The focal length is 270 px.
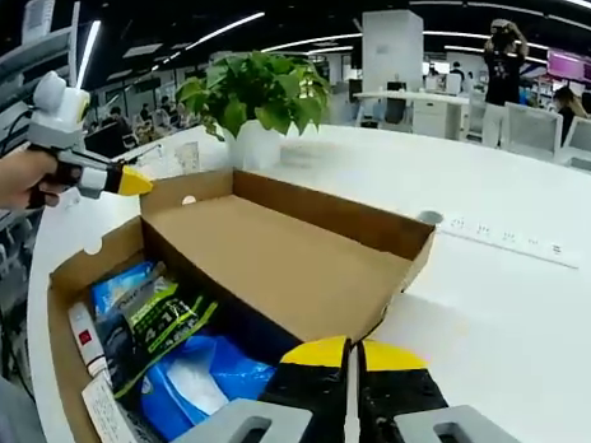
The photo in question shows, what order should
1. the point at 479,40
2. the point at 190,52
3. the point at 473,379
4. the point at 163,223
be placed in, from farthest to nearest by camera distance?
the point at 190,52, the point at 479,40, the point at 163,223, the point at 473,379

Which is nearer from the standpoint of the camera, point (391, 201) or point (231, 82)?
point (391, 201)

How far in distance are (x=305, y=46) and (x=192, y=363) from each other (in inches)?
249.92

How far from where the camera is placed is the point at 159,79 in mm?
5117

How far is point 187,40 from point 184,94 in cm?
598.5

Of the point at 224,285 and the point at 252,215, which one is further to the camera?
the point at 252,215

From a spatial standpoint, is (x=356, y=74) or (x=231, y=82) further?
(x=356, y=74)

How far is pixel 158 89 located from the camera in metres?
5.188

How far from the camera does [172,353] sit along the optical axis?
0.158m

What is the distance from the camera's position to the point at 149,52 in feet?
15.034

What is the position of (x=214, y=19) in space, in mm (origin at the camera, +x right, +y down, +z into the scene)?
(-1827, -3849, 4037)

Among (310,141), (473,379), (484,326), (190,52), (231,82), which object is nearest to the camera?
(473,379)

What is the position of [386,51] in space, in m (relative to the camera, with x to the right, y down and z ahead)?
(1.671, -3.439, 4.405)

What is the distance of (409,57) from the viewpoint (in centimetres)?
430.2

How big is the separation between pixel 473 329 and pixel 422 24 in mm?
6385

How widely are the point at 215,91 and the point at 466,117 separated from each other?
114.65 inches

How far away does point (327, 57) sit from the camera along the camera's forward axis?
16.744ft

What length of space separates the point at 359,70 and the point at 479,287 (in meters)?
5.902

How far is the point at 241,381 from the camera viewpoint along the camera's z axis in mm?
126

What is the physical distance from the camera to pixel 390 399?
0.060m

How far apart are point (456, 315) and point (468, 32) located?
6609mm

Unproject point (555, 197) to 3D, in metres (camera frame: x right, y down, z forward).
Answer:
(0.548, -0.047, 0.373)

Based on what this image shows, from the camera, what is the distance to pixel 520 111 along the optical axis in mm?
1259
